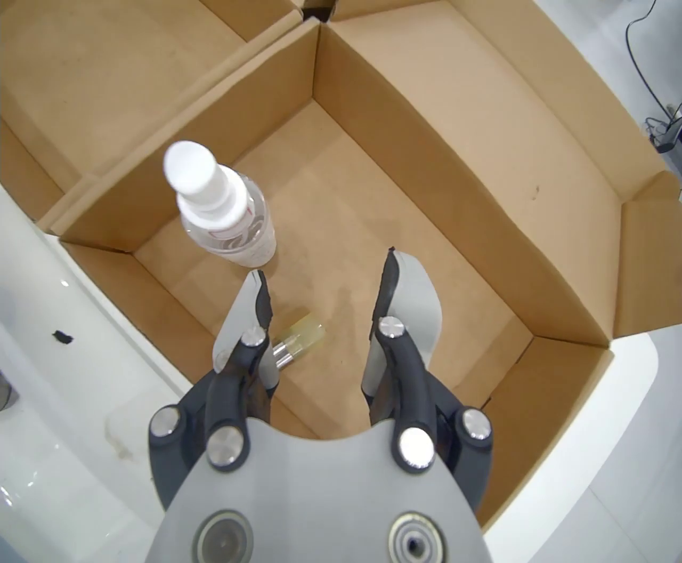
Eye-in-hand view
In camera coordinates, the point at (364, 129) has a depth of 20.7 cm.
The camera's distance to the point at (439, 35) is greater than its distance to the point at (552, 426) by 4.2 cm.
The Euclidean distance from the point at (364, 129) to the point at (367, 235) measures 8.7 cm.
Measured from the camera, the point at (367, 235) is 22.2 cm away.
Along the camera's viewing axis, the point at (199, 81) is 14.7 cm out.
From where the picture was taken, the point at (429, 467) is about 5.3 cm away.
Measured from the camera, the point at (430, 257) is 22.8 cm away.
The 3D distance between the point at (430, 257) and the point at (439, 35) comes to 19.6 cm.
